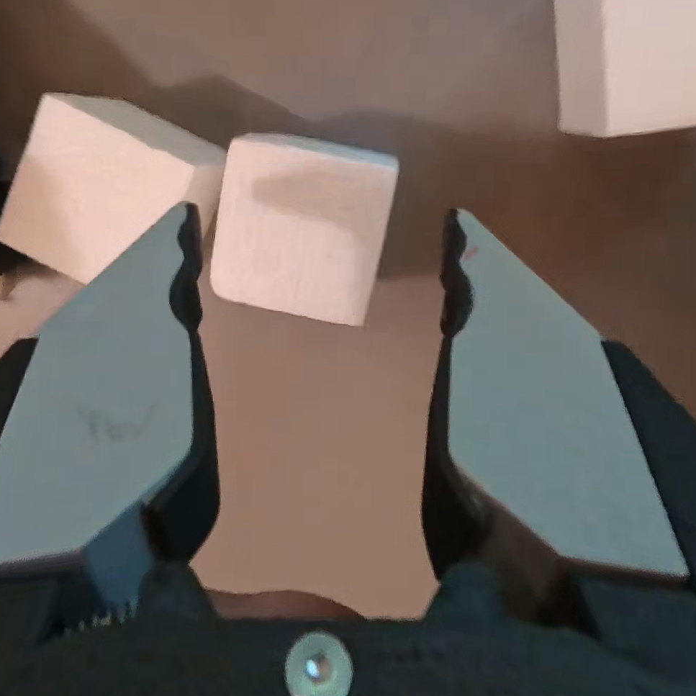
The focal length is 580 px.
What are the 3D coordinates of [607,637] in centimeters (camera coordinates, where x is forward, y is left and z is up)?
(6.1, -2.5, -2.7)

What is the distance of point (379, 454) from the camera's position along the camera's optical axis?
0.248 m

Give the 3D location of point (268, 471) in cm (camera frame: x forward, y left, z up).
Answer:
(25.5, 3.5, -5.0)

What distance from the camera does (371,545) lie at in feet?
0.871

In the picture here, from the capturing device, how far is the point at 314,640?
5.7 cm

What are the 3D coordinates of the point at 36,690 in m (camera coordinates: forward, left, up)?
(0.052, 0.026, -0.028)

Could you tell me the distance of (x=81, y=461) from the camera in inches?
2.90

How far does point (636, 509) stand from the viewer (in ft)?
0.235

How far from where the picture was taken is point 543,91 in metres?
0.190

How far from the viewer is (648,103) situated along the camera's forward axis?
146 mm

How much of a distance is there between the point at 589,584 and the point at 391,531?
0.667 feet

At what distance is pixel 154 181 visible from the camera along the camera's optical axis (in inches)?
6.36

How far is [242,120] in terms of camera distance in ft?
0.656
